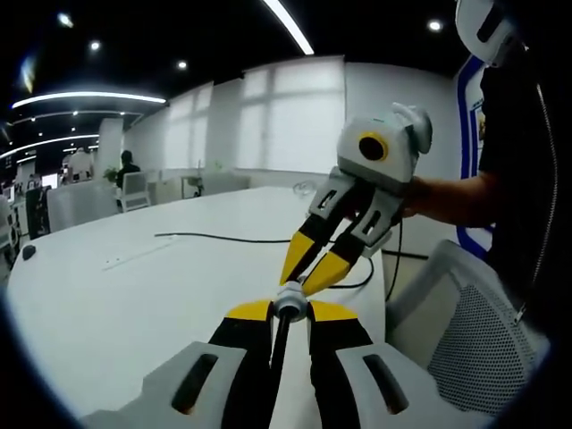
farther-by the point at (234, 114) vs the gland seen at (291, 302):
2.57m
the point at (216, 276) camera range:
0.36m
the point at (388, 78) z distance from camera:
1.73m
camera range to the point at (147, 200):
2.18m
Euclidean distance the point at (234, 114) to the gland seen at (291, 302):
3.22m
